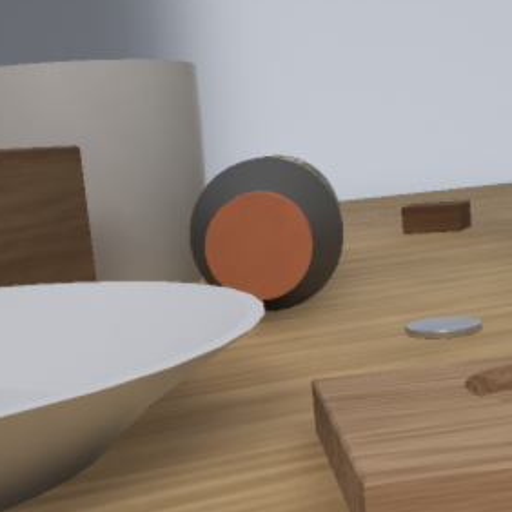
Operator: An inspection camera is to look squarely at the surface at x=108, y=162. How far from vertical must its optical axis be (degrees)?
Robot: 87
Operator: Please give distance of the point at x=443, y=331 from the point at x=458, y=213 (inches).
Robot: 11.1
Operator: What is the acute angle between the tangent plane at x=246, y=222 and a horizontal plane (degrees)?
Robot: 90
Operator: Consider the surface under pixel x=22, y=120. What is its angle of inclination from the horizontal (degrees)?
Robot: 89
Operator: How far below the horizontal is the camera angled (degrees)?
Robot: 6
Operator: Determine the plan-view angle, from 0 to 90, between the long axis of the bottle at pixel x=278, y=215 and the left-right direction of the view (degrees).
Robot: 86
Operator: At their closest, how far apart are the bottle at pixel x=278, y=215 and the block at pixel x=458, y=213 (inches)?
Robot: 5.7
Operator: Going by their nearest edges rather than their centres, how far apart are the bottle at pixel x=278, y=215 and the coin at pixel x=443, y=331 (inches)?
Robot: 1.3
